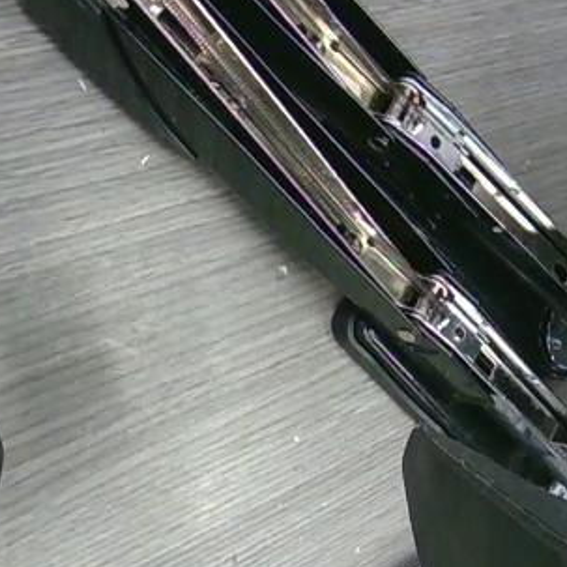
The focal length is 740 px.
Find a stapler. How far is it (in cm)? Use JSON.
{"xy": [199, 14], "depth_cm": 16.9}
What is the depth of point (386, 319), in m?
0.219
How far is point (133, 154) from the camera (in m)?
0.193
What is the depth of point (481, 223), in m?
0.225
